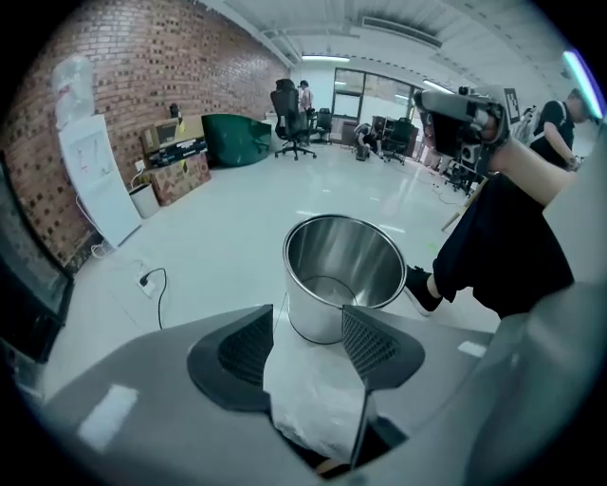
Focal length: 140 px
Of the spot at (206, 242) and the spot at (205, 124), the one in front from the camera's view is the spot at (206, 242).
The scene depth at the spot at (202, 294) is 18.4 in.
In this image, the depth of the spot at (173, 203) is roughly 38.3 in.
